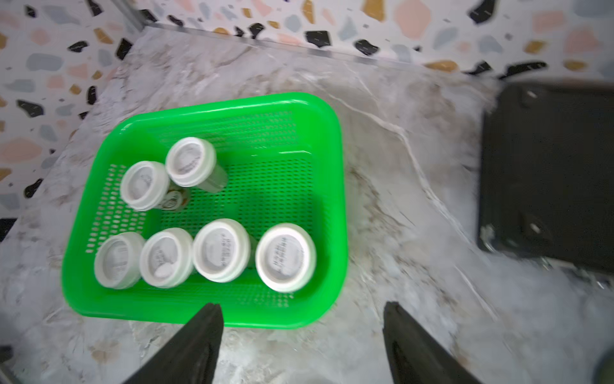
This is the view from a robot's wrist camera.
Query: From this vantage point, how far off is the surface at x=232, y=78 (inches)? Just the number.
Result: 18.0
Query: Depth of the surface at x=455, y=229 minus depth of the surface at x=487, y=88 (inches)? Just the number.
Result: -2.1
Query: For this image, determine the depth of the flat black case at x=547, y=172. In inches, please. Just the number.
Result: 9.3
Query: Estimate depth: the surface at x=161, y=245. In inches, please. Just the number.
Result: 11.3
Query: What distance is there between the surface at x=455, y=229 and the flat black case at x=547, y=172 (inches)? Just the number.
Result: 4.2
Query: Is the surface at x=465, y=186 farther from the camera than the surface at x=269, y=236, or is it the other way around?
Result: surface at x=465, y=186
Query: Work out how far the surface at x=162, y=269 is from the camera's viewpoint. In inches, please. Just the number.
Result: 10.9
